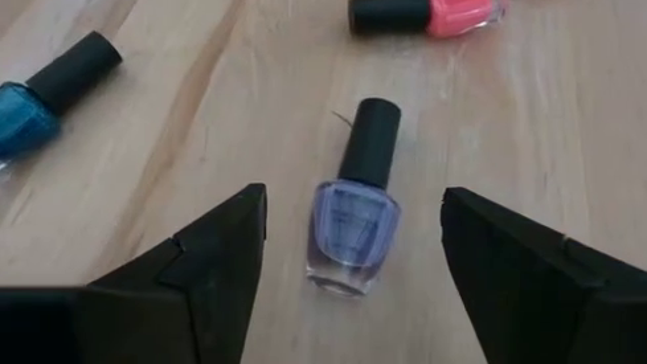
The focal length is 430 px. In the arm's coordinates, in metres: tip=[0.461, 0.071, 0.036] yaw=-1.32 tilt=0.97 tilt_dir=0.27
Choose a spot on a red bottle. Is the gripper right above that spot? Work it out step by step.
Red bottle: pixel (429, 8)
Where the gripper would land: (346, 227)
Error right in the image ≈ 0.036 m
Error up in the image ≈ 0.089 m
Image right, in the arm's axes = (cos(yaw), sin(yaw)) = (cos(-1.32), sin(-1.32)) = (0.248, -0.969)
Image up, in the arm's axes = (-sin(yaw), cos(yaw)) = (0.969, 0.248)
Move = error right * image right + error up * image up = 0.036 * (0.248, -0.969) + 0.089 * (0.969, 0.248) = (0.095, -0.013) m
Target = tip + move = (0.461, 0.071) + (0.095, -0.013) = (0.556, 0.058) m
Distance to move = sqrt(0.095^2 + (-0.013)^2) = 0.096 m
Lined up (within 0.02 m)? 0.096 >= 0.02, so no
